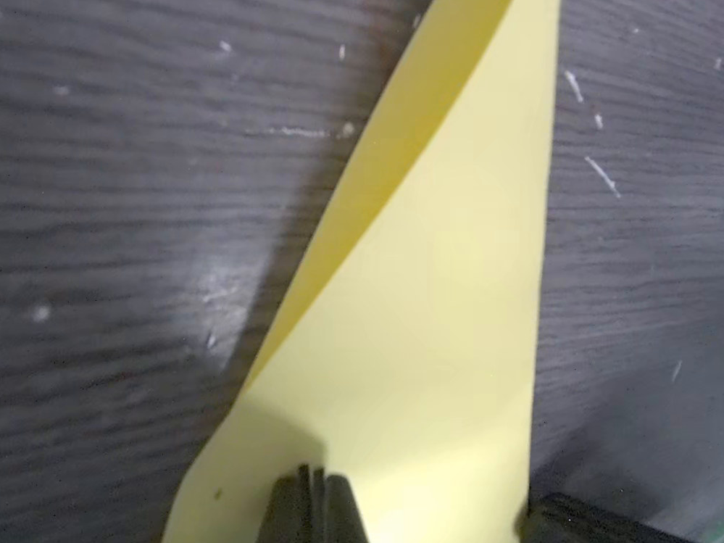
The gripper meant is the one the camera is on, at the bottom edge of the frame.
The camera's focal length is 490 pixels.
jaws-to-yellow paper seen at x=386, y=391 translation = 1.7cm to the right, then 2.4cm up, then 0.5cm forward
